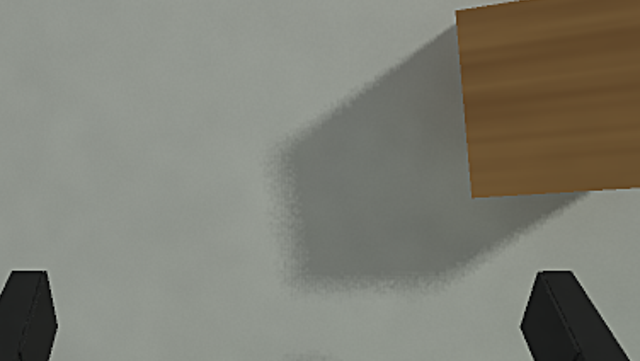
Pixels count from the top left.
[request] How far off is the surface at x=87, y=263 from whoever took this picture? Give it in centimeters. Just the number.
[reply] 22.8
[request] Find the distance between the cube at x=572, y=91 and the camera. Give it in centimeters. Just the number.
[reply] 14.3
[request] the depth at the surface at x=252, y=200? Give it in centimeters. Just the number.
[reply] 20.7
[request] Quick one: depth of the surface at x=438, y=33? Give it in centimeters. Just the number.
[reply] 18.3
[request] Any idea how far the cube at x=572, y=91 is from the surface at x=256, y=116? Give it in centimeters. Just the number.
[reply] 8.6
